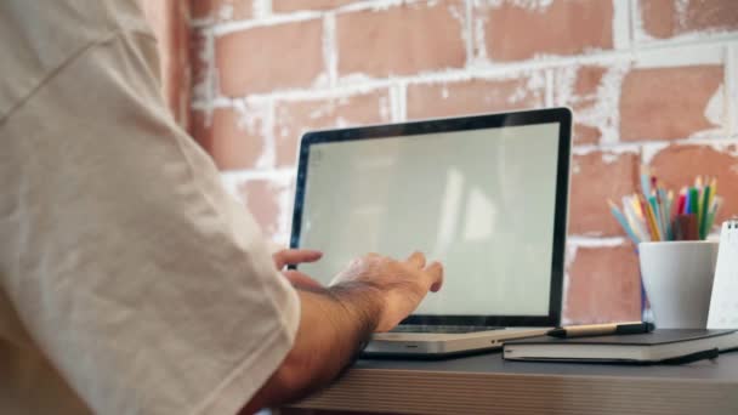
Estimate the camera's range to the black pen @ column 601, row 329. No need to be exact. 1.3 meters.
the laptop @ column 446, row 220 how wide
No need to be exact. Probably around 0.4 meters.
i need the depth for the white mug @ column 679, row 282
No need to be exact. Maybe 1.5 meters.
